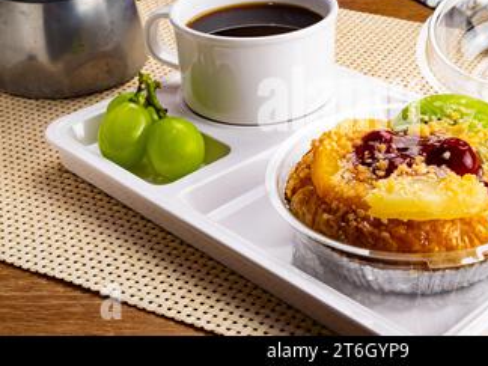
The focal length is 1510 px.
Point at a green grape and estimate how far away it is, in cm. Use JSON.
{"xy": [124, 133], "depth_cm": 73.9}
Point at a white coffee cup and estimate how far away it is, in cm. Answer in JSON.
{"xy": [250, 59], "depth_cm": 76.0}
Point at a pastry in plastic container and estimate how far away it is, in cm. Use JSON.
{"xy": [414, 195], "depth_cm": 63.1}
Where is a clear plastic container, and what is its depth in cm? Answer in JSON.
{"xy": [402, 264], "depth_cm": 63.4}
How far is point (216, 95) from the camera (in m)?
0.774
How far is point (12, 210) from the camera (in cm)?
73.8
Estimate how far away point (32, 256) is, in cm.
70.1
